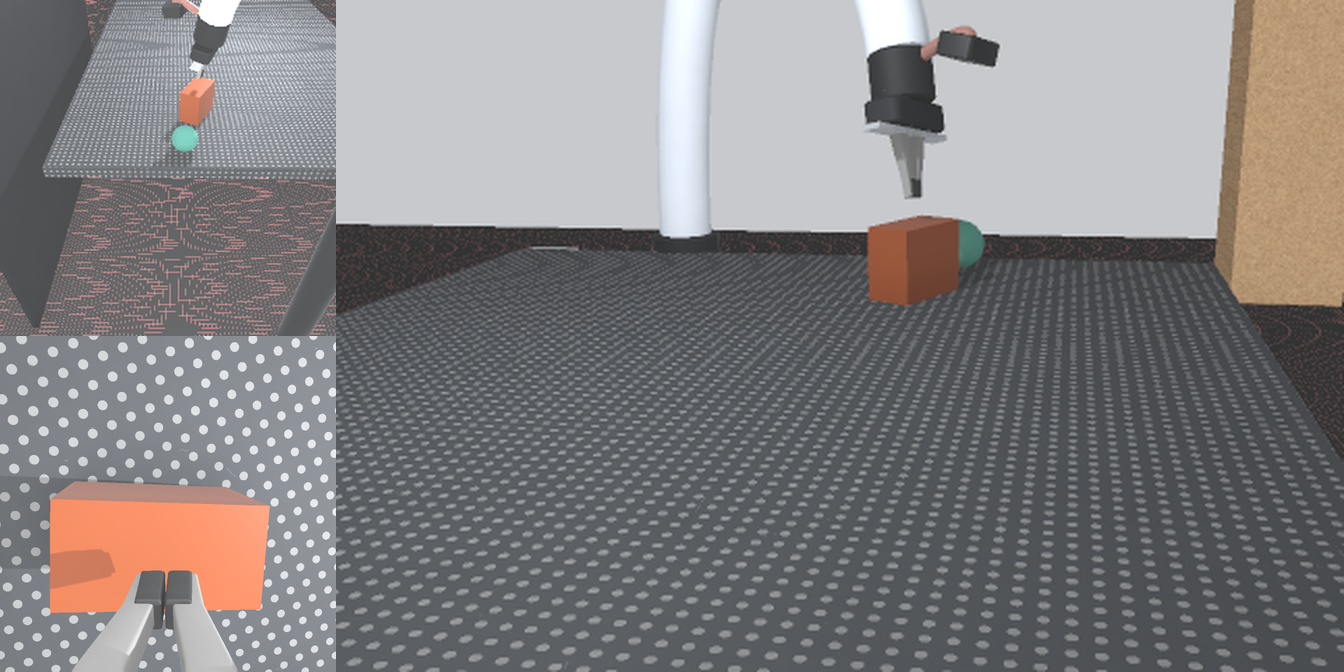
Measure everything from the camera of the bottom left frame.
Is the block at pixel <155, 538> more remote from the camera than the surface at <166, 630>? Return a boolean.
False
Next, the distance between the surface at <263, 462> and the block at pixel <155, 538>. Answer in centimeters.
11.2cm
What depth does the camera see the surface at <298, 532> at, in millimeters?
Looks like 253mm.
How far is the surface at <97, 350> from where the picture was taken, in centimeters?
It's 22.1cm away.
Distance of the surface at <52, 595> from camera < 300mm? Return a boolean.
True
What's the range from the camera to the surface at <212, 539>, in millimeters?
About 167mm.
